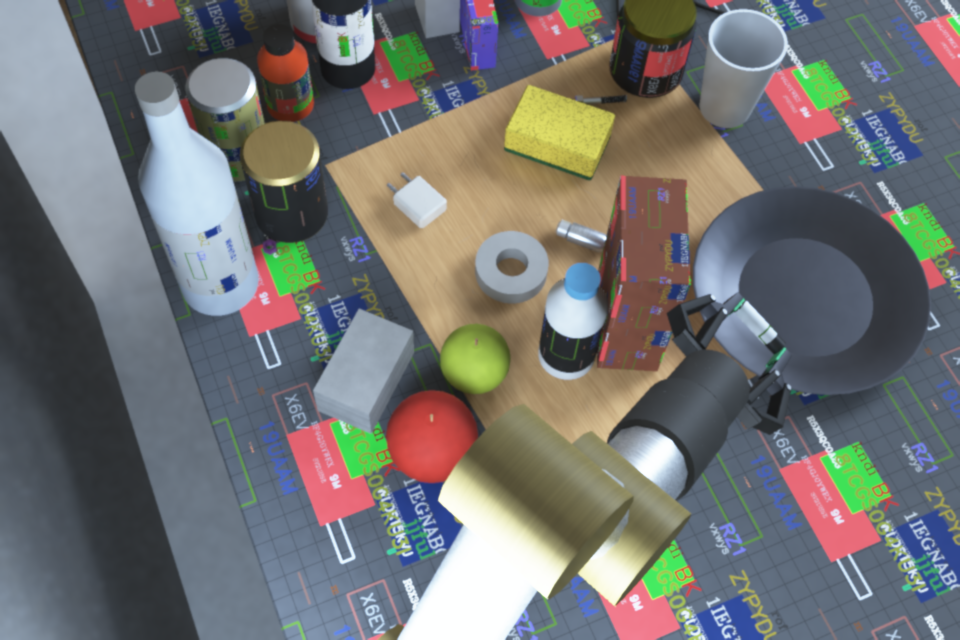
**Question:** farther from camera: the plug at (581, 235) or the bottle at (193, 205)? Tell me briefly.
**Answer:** It would be the plug.

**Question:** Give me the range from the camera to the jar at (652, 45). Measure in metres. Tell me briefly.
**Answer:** Approximately 1.219 meters.

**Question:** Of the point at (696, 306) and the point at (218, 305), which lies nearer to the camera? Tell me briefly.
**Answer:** The point at (696, 306), it seems.

